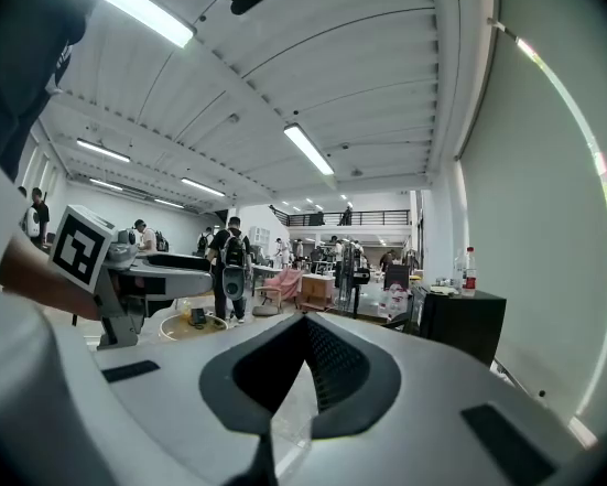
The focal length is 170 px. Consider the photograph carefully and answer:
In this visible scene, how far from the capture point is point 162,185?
4105 mm

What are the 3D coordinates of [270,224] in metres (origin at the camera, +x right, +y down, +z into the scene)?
(-1.080, -0.608, 5.369)

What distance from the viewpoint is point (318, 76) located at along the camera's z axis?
1.205m

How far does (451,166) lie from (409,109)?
95.1 centimetres

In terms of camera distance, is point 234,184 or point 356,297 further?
point 234,184

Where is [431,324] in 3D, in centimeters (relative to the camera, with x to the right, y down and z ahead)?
(56.8, 37.4, 60.4)

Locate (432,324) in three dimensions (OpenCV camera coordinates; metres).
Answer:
(0.573, 0.374, 0.602)

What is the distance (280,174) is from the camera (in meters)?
3.512

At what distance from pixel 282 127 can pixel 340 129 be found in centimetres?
80.2

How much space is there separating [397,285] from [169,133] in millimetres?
4975

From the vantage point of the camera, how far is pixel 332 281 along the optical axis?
3.462m

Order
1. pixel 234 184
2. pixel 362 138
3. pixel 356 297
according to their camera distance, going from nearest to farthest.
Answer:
pixel 356 297, pixel 362 138, pixel 234 184

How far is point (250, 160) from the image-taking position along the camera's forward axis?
298.5 centimetres

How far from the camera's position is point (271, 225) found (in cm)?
539.1

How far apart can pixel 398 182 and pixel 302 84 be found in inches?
101.45

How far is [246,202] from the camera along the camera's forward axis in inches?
187.71

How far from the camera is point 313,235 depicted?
528.5 centimetres

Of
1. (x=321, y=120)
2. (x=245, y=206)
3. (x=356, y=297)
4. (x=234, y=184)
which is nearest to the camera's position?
(x=356, y=297)

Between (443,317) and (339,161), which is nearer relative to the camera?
(443,317)

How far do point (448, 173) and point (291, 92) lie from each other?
221.4 centimetres

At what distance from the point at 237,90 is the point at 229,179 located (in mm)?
2762

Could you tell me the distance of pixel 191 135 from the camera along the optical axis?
7.055ft

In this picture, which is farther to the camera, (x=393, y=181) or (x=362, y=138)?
(x=393, y=181)
